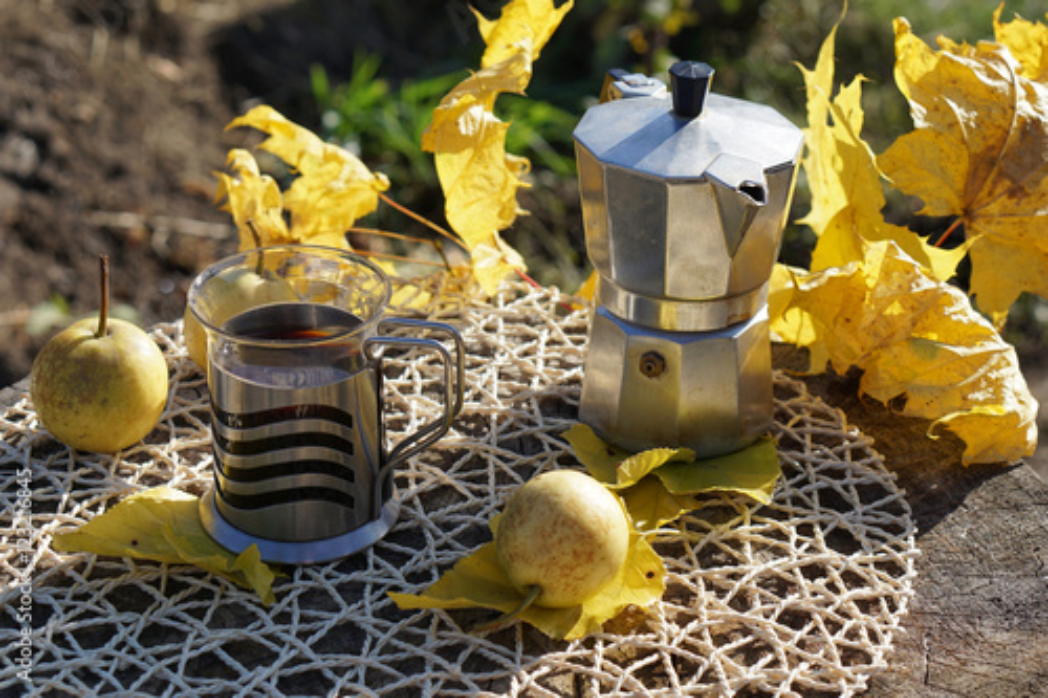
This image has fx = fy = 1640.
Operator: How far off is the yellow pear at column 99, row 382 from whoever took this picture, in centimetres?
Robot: ~66.2 centimetres
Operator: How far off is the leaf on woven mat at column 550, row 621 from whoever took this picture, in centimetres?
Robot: ~59.1 centimetres
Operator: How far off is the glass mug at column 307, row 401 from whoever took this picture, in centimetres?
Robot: ~59.3 centimetres
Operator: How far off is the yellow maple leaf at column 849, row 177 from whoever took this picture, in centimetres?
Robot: ~69.8 centimetres
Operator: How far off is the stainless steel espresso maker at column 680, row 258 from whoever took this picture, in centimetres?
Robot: ~62.3 centimetres
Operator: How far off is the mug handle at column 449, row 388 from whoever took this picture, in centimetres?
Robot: ~61.0 centimetres
